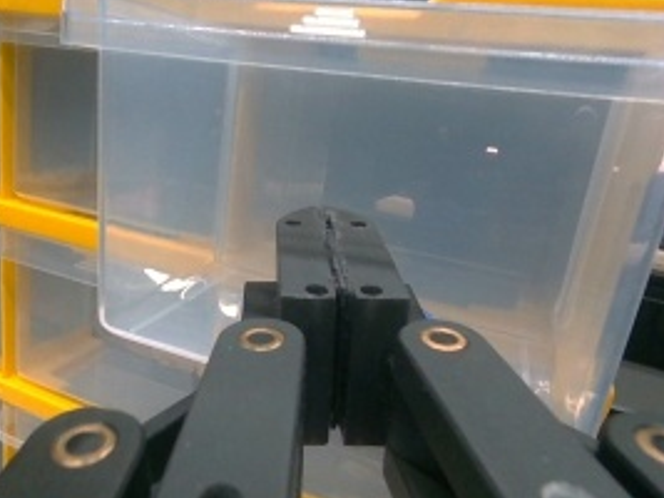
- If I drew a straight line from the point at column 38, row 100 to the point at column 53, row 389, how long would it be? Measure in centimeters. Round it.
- roughly 14 centimeters
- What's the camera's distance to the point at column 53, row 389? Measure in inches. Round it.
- It's roughly 10 inches from the lens.
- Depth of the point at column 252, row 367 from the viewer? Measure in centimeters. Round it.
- The camera is 7 centimeters from the point at column 252, row 367.
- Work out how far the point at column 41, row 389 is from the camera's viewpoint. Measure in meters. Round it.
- It's about 0.26 meters away.
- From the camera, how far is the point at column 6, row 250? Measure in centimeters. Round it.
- Its depth is about 24 centimeters.
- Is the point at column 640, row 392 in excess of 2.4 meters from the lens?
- Nope
